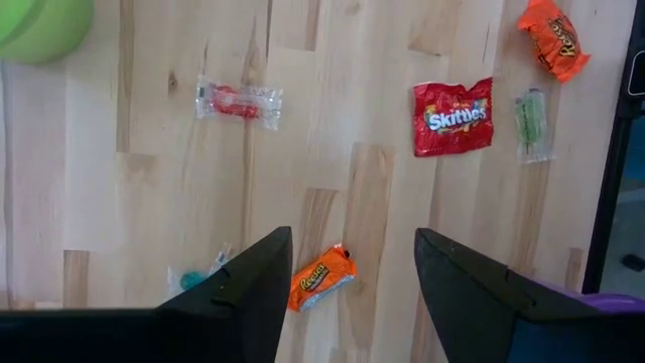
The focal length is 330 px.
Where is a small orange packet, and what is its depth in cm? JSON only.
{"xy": [320, 277], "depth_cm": 31.5}
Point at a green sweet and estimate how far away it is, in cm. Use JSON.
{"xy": [531, 124], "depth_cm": 32.1}
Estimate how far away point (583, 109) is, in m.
0.33
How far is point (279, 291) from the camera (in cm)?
8.4
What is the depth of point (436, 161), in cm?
32.7
